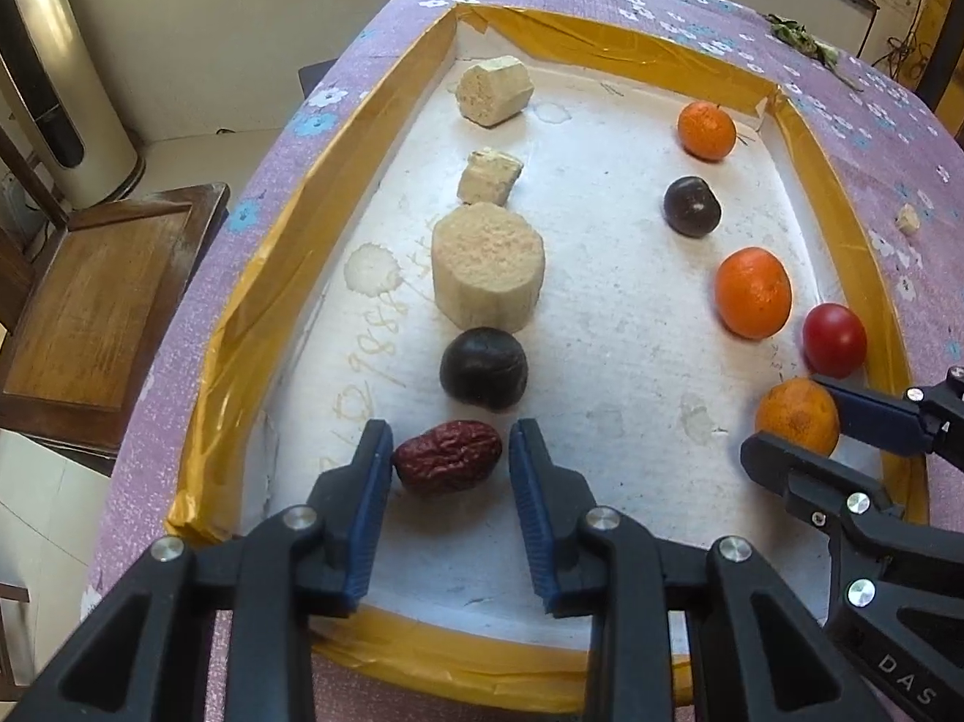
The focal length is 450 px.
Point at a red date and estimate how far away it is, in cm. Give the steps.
Pixel: (457, 454)
Opposite edges: (402, 481), (498, 435)
Apparent span = √((498 − 402)² + (481 − 435)²) = 106 px
True span ≈ 2.9 cm
Depth = focal length × true span ÷ apparent span = 450 × 2.9 ÷ 106 = 12.3 cm
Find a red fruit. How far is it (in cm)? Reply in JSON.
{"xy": [831, 332], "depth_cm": 13.0}
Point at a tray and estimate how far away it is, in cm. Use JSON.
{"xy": [644, 395], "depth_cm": 14.2}
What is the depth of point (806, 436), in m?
0.10
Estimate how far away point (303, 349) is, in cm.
14.8
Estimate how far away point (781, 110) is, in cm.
20.9
